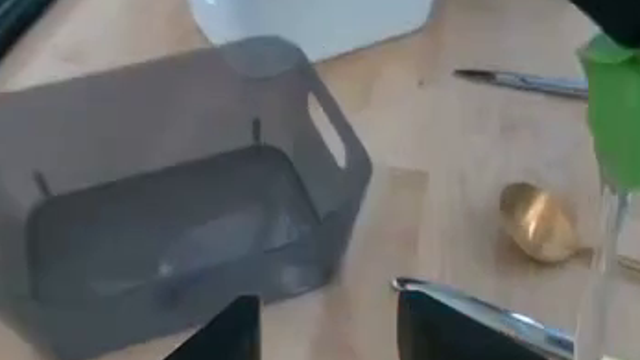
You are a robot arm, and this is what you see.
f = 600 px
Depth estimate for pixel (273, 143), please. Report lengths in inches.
about 15.9 inches
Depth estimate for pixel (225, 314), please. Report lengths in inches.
about 3.6 inches
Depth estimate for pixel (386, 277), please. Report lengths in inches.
about 13.4 inches
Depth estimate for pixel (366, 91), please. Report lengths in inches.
about 17.8 inches
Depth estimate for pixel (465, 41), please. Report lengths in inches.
about 19.6 inches
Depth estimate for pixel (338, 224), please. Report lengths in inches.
about 11.7 inches
